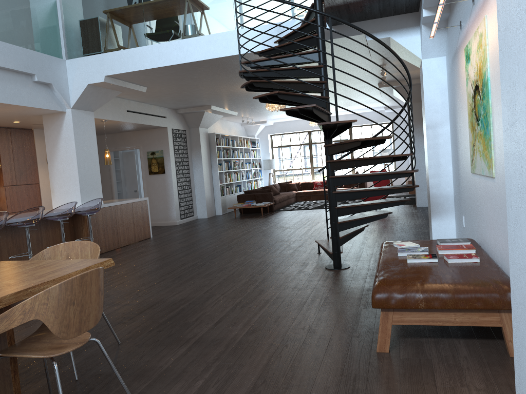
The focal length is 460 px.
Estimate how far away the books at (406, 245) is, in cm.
416.6
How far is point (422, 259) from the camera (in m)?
3.561
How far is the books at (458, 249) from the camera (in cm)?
378.8
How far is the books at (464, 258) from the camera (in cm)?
347.1
